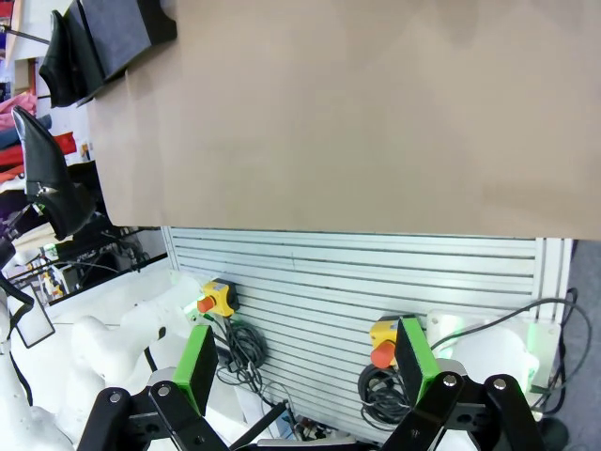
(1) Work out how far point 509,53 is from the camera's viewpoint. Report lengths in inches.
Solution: 10.6 in
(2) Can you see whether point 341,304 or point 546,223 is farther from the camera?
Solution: Point 341,304
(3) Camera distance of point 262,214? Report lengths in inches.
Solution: 21.4 in
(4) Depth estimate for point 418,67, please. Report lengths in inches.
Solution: 13.1 in
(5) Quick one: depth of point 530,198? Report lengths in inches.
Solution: 12.0 in
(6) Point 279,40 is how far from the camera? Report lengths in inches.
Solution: 16.6 in
